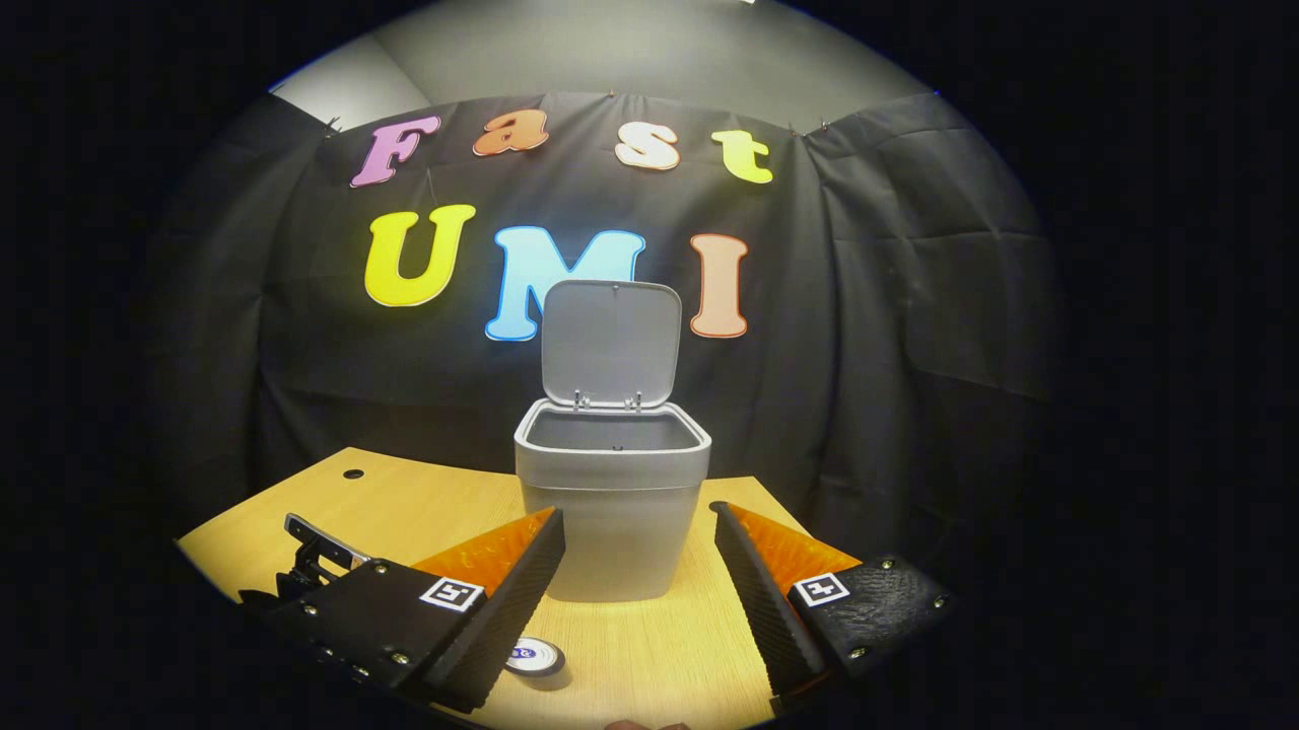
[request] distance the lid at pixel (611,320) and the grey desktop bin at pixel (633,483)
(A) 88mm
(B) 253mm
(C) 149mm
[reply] (B)
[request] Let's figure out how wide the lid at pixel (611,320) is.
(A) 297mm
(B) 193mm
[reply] (B)
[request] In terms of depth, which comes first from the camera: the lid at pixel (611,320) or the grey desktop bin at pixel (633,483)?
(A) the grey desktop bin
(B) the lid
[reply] (A)
